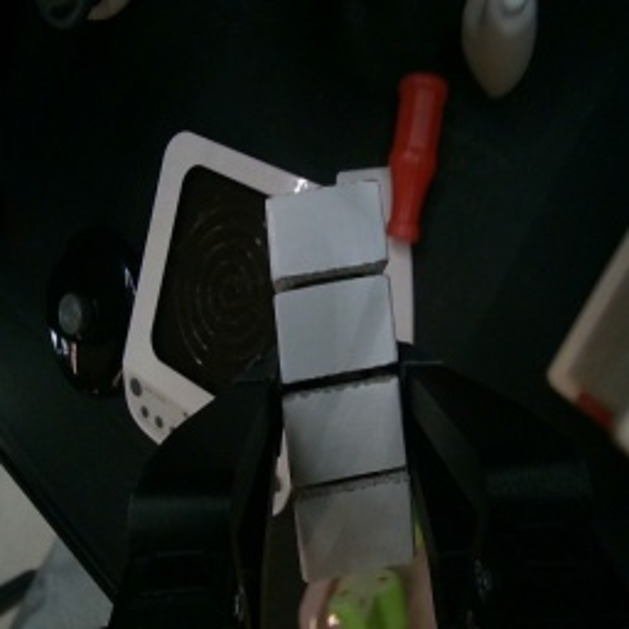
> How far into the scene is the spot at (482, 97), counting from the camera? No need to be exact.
roughly 258 mm
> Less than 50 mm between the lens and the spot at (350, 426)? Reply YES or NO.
NO
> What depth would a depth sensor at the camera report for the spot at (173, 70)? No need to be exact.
roughly 333 mm
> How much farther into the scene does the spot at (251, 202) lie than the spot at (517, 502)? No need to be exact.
roughly 230 mm
